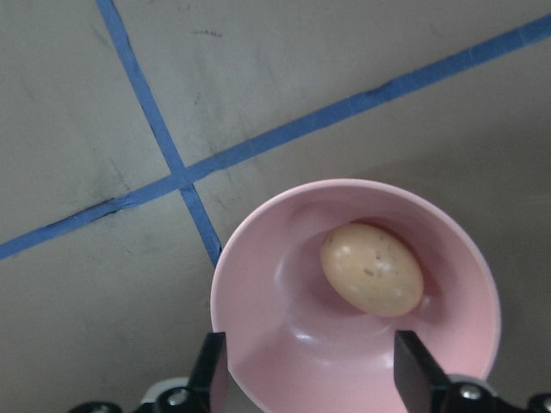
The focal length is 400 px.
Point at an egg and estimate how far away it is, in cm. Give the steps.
Pixel: (372, 270)
Edge pixels: (328, 235), (416, 305)
Apparent span = √((416 - 328)² + (305 - 235)²) = 112 px
Actual span ≈ 5.9 cm
Depth = focal length × actual span / apparent span = 400 × 5.9 / 112 = 21.1 cm
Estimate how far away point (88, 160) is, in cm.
26.2
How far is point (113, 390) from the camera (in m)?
0.292
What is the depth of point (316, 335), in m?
0.243
